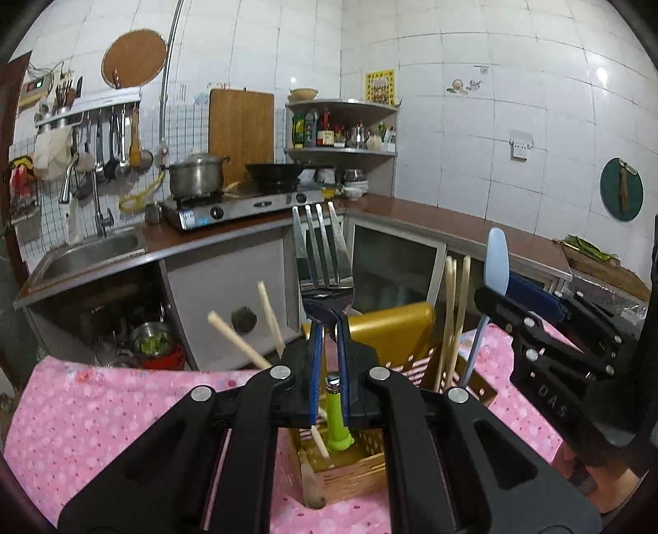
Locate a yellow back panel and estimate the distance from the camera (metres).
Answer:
(394, 332), 0.179 metres

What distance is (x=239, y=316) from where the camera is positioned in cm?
107.6

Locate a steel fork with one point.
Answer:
(323, 255)

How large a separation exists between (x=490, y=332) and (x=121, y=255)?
100.5 centimetres

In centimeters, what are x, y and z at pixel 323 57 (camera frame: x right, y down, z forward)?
(-4.3, -157.3, 148.1)

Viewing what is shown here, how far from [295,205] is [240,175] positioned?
1.639ft

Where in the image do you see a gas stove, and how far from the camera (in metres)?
(243, 207), 0.948 metres

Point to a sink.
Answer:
[86, 251]

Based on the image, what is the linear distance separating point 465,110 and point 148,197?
1.82 metres

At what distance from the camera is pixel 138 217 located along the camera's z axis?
100.6cm

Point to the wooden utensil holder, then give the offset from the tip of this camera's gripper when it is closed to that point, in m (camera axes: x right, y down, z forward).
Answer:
[353, 468], offset (0.014, 0.085, -0.019)

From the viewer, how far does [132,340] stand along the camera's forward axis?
0.82m

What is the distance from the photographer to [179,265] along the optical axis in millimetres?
795

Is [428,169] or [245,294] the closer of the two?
[245,294]

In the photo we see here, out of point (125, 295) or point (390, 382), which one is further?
point (125, 295)

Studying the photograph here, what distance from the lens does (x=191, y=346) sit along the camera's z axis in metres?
0.91

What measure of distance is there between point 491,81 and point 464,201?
0.80 metres

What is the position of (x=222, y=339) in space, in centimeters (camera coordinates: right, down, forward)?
(-47.9, 34.6, 103.8)

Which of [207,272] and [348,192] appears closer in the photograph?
[207,272]

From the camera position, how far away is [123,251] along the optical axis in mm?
676

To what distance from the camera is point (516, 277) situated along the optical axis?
15.3cm

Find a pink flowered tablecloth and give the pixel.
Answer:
(103, 414)

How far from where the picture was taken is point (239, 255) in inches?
39.13
